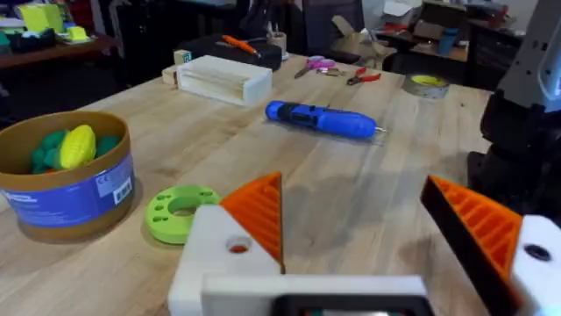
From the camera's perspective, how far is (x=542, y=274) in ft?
0.419

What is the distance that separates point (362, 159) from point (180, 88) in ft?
1.468

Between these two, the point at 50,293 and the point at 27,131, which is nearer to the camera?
the point at 50,293

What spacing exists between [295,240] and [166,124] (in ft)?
1.161

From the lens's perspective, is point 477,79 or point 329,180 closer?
point 329,180

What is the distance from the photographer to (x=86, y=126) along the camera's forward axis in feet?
1.244

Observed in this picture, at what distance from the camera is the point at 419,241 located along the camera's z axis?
0.381m

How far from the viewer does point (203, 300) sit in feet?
0.367

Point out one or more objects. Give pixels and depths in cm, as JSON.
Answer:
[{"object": "bucket", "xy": [66, 179], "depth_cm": 30.3}]

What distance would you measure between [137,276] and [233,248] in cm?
23.5

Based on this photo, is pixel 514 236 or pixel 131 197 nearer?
pixel 514 236

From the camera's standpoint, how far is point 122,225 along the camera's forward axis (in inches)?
14.84

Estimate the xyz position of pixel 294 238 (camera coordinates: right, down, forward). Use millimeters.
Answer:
(19, 90, 375)

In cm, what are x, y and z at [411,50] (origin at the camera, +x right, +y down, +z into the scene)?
(77.7, -64.5, 186.0)

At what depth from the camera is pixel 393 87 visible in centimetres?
82.3

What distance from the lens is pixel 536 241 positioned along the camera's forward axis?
0.471 ft

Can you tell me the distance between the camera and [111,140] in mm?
393

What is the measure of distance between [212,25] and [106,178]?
77.41 inches
